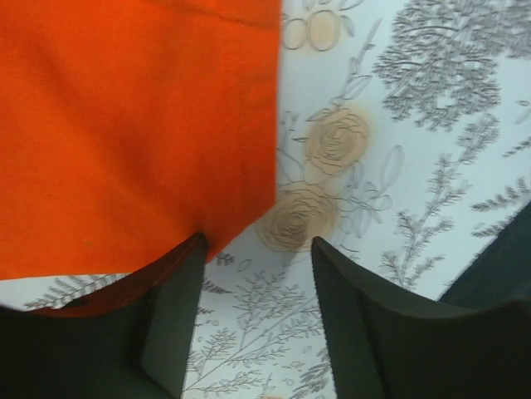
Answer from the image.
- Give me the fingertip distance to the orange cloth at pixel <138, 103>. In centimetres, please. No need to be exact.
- 8 cm.
